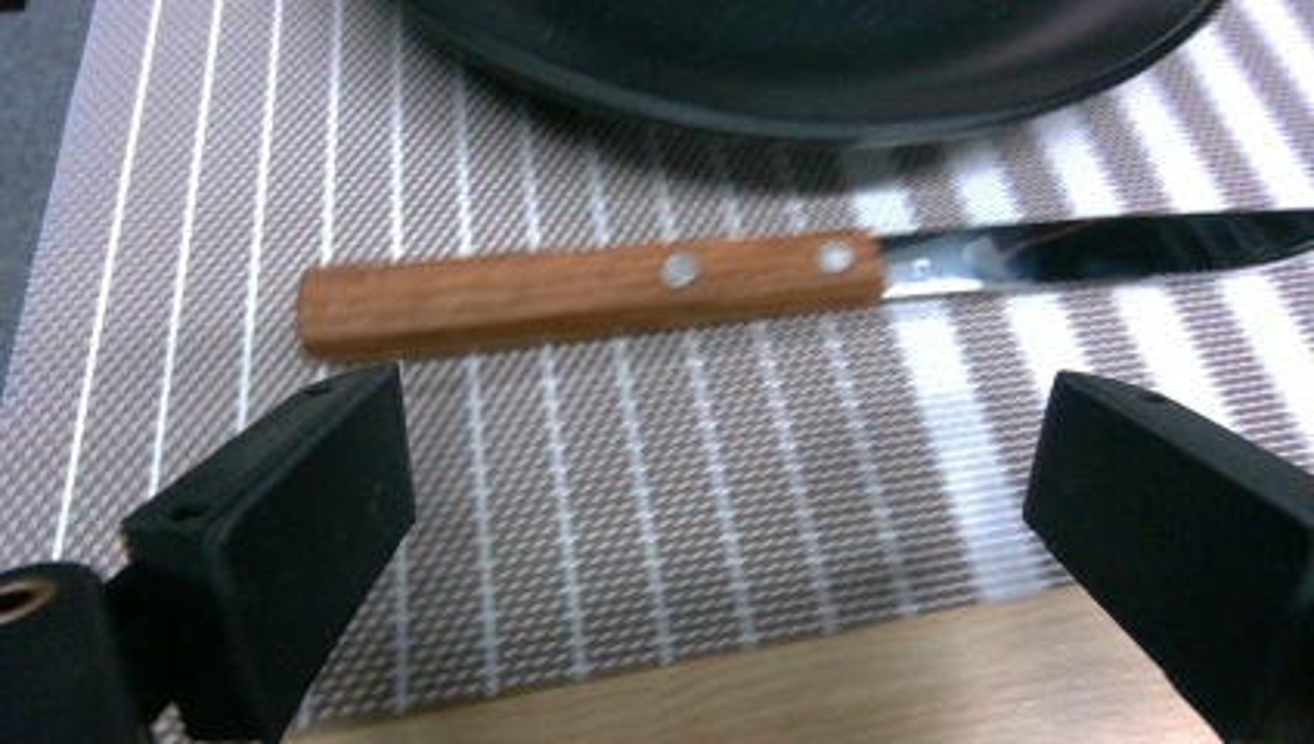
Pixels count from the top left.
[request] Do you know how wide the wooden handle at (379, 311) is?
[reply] ~15 mm
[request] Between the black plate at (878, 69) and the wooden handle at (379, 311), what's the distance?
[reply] ~104 mm
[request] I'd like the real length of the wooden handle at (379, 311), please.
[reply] ~97 mm
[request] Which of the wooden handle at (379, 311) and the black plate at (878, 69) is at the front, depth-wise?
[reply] the wooden handle
